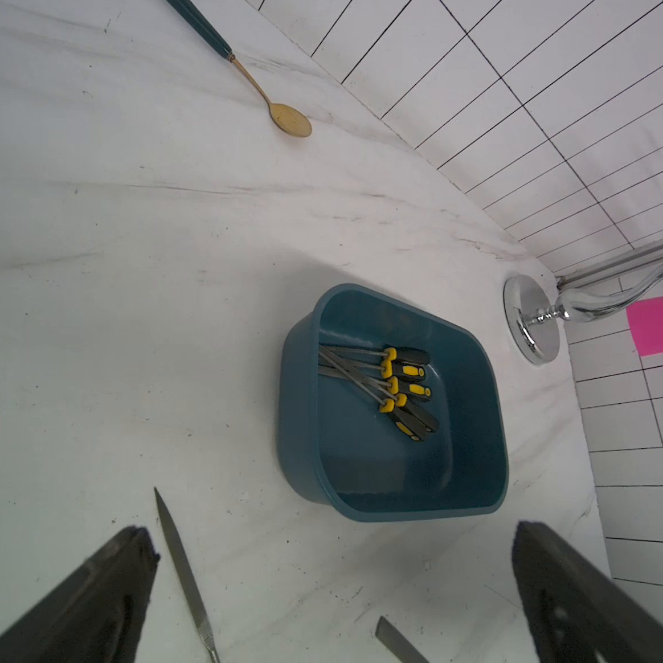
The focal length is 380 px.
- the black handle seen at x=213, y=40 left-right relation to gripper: Left.
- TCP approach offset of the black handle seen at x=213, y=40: 38 centimetres.
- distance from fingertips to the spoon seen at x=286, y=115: 41 centimetres.
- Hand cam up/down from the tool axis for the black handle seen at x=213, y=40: Up.
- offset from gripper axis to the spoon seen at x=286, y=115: 4 centimetres left; 9 centimetres up.
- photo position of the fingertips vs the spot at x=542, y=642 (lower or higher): Higher.
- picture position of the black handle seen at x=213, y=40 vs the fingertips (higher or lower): Higher.
